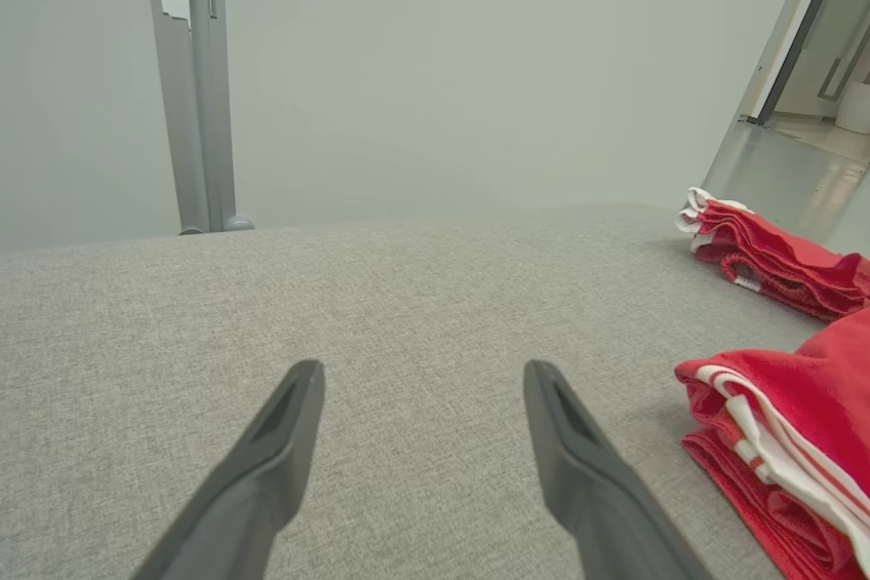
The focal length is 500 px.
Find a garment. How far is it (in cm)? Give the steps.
Position in the image: (821, 281)
Opposite edges: (773, 298), (799, 237)
Apparent size = √((799 - 773)² + (298 - 237)²) = 66 px
True size ≈ 4.7 cm
Distance = focal length · true size / apparent size = 500 · 4.7 / 66 = 35.6 cm
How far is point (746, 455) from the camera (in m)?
0.197
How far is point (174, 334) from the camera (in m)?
0.236
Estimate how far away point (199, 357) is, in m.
0.224
